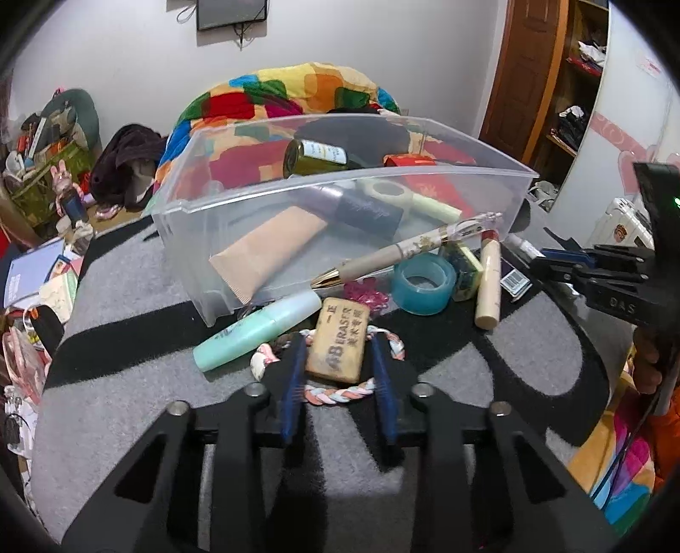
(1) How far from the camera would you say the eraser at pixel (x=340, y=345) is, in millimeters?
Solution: 117 millimeters
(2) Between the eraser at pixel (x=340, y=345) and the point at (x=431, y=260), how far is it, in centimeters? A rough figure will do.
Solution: 8 centimeters
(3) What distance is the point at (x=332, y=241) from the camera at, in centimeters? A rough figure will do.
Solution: 13 centimeters
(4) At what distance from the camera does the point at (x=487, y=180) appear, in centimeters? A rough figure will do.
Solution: 14 centimeters
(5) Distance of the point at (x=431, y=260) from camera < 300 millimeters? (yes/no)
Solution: yes
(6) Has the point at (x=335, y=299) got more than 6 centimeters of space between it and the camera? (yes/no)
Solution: yes
